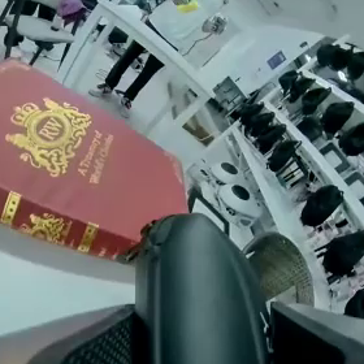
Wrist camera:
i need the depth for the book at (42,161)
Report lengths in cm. 14.4cm.
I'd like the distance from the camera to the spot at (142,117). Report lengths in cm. 218.2cm.
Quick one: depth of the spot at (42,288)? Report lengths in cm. 12.0cm.
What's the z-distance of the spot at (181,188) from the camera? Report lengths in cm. 26.0cm.
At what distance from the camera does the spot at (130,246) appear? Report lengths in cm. 15.9cm.
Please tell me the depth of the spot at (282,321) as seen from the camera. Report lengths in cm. 7.2cm.
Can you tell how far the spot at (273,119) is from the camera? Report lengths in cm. 143.4cm.
